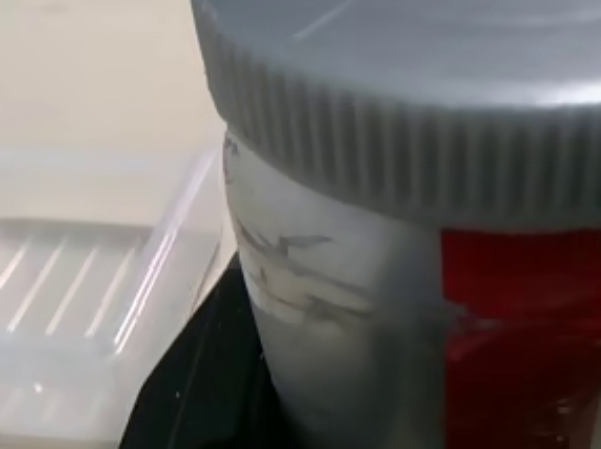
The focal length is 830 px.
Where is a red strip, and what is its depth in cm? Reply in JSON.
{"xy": [528, 347], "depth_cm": 6.5}
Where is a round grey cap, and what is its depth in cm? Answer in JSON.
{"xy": [480, 32], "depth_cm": 5.9}
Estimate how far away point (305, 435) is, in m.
0.084
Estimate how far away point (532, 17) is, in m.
0.061
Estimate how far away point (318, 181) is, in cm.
6.2
